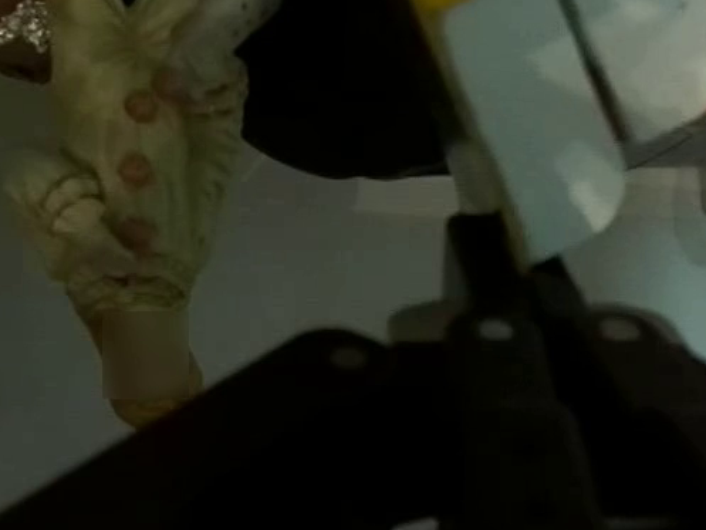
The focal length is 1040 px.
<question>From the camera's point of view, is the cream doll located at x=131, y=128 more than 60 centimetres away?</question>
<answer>No.</answer>
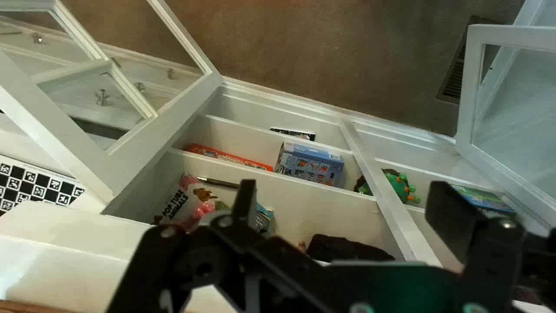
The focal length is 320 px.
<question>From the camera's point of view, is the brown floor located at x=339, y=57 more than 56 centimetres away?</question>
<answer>Yes.</answer>
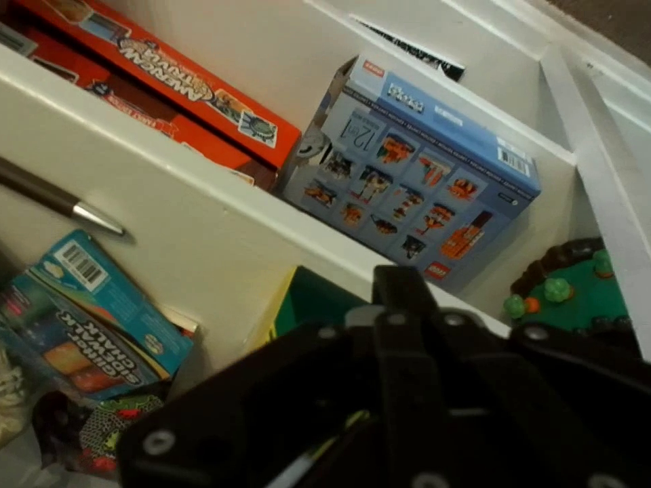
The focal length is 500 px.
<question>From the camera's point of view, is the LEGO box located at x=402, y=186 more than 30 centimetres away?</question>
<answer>Yes.</answer>
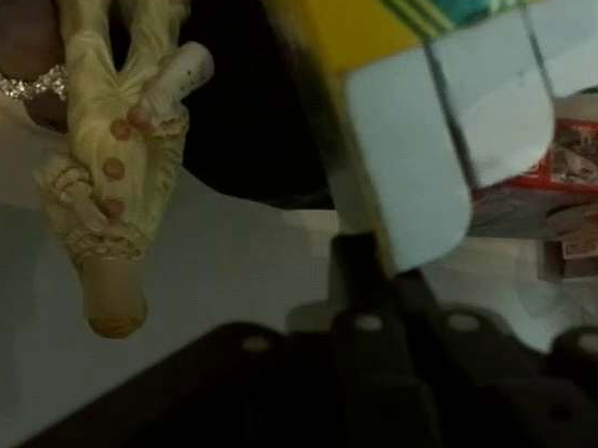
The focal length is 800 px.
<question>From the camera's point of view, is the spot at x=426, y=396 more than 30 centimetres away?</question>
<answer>No.</answer>
